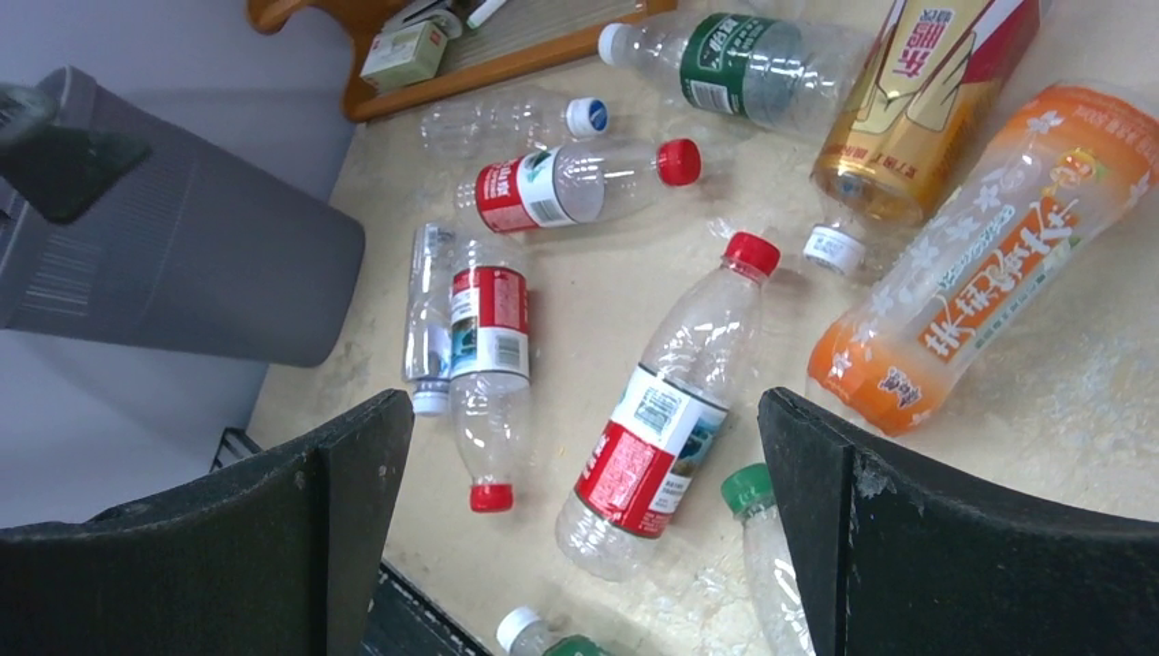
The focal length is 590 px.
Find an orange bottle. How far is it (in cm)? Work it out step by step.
Position in the image: (1064, 174)
Opposite edges: (942, 207), (1033, 295)
Size in the image = sqrt((1033 - 942)**2 + (295 - 207)**2) = 127 px
Real size ~ 5.6 cm
Depth = focal length * real size / size in the image = 590 * 5.6 / 127 = 26.0 cm
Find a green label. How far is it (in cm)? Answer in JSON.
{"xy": [714, 62], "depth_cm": 38.3}
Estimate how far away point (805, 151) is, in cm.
39.4
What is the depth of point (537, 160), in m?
0.464
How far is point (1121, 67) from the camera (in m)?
0.298
